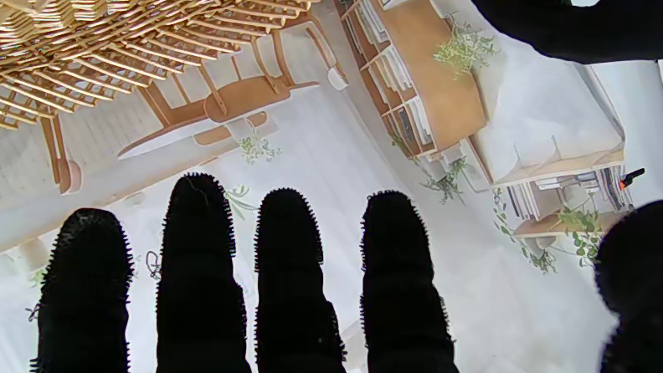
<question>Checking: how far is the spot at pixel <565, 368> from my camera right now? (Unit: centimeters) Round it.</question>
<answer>111 cm.</answer>
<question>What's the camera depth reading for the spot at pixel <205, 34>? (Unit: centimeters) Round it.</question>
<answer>39 cm.</answer>
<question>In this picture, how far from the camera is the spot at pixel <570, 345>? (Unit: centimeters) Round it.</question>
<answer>114 cm.</answer>
